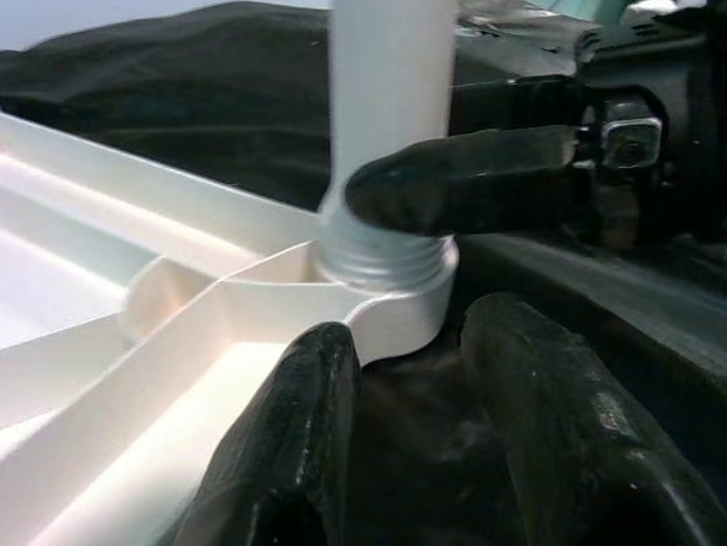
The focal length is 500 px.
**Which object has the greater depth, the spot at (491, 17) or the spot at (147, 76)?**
spot at (491, 17)

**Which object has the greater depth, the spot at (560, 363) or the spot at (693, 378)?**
spot at (693, 378)

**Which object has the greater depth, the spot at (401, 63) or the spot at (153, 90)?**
spot at (153, 90)

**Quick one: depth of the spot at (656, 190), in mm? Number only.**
121

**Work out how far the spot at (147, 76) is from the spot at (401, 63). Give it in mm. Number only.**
290

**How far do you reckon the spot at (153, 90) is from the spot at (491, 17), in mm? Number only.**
359

